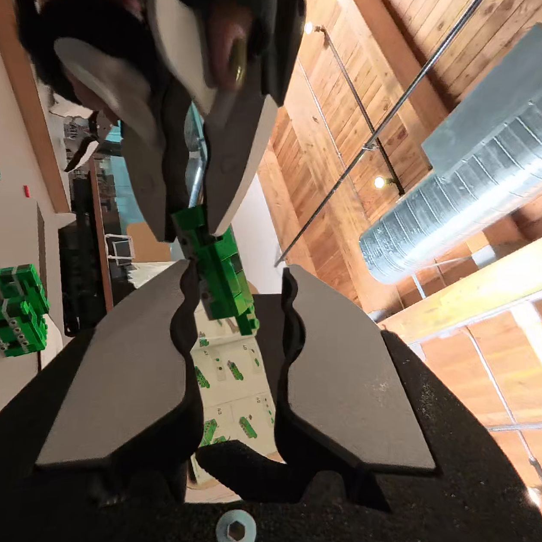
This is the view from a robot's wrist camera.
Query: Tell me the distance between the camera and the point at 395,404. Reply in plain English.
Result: Around 2.9 inches.
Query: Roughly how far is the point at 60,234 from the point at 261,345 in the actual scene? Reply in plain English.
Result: 91.0 inches or so.
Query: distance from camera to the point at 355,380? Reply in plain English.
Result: That's 3.1 inches.
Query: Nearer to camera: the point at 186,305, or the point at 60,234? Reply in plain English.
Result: The point at 186,305 is nearer.
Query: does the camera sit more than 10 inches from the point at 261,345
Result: yes
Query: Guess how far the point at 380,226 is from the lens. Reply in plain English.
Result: Around 101.9 inches.
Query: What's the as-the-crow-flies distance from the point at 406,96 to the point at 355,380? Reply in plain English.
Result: ~119.2 inches
